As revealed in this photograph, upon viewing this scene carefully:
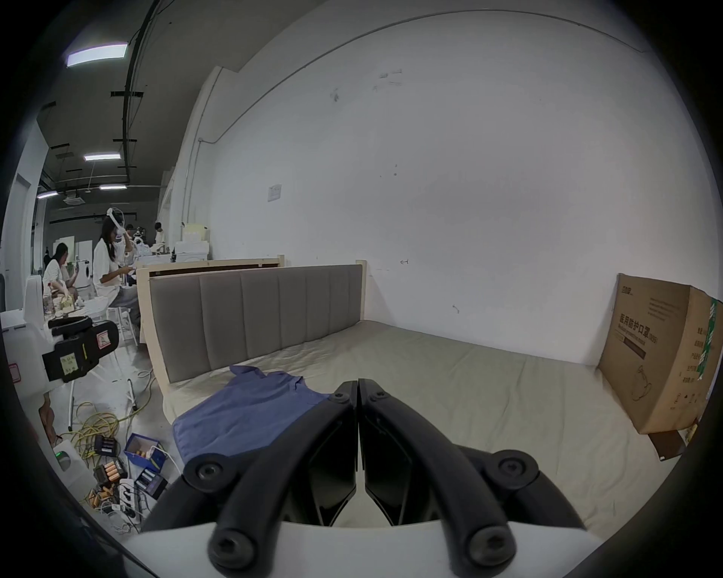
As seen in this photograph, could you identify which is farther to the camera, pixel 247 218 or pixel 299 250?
pixel 247 218

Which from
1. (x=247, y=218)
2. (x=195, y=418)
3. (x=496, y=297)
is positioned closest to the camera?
(x=195, y=418)

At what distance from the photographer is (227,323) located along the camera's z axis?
2.176 ft

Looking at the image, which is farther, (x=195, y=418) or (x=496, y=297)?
(x=496, y=297)

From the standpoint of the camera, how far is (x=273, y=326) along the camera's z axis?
839 millimetres

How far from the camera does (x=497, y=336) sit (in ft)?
3.19

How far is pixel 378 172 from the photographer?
4.148ft

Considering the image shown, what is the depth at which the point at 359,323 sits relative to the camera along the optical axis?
132.9cm

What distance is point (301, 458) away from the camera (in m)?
0.05

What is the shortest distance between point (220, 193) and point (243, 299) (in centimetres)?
326.0

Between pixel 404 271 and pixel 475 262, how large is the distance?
41.4 centimetres

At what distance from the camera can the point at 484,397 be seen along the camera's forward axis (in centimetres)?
57.5

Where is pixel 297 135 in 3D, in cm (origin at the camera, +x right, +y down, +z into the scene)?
(-62.4, -148.8, 166.6)

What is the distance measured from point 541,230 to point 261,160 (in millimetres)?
2689

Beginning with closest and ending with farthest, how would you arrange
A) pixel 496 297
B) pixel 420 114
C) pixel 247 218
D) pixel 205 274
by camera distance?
pixel 205 274, pixel 496 297, pixel 420 114, pixel 247 218

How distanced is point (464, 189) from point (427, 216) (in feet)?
0.85

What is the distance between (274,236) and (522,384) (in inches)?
85.37

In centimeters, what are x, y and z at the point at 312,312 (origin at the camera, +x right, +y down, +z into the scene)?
(-23.8, 11.0, 101.5)

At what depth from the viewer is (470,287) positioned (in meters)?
1.04

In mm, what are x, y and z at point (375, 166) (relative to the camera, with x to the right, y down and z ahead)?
(93, -813, 1266)

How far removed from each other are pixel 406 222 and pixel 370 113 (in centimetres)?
91.8

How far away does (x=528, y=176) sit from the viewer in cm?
77.0

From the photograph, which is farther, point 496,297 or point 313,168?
point 313,168
